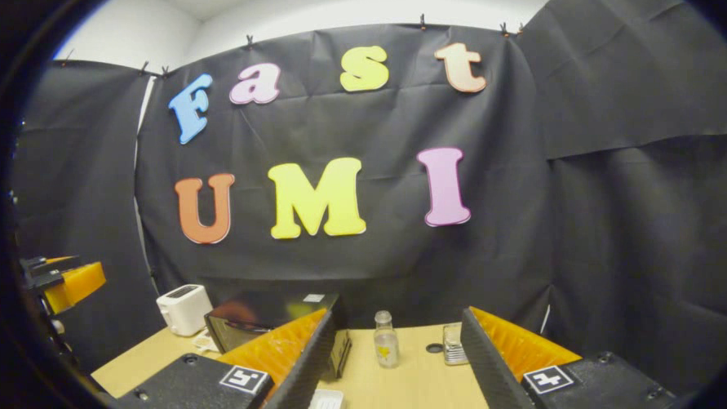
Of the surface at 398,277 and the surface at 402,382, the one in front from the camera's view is the surface at 402,382.
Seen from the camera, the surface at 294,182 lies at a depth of 37 inches.
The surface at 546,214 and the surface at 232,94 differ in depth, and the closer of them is the surface at 546,214.
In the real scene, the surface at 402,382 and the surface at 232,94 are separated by 52 inches, point to point.
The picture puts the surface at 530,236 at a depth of 31 inches.
